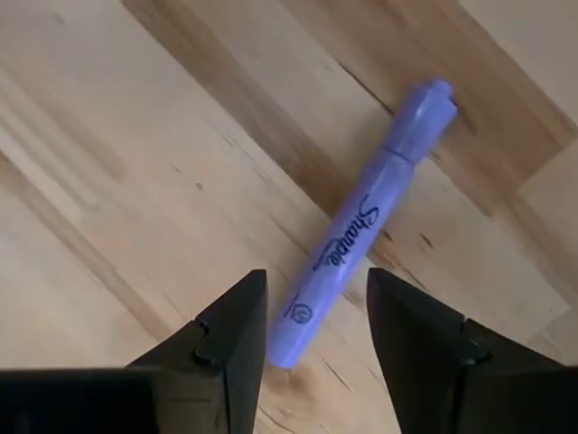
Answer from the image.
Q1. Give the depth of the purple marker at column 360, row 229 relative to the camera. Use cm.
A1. Somewhere near 14.2 cm.

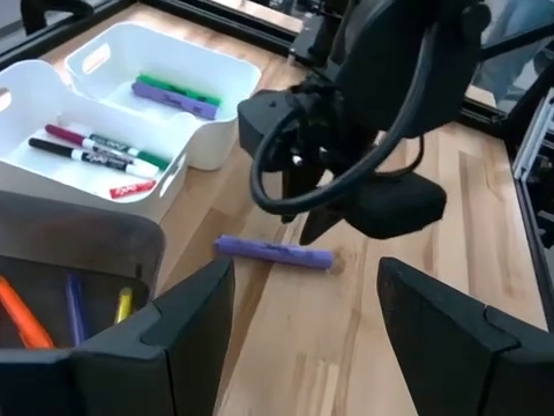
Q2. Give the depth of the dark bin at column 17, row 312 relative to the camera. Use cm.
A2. Somewhere near 29.0 cm.

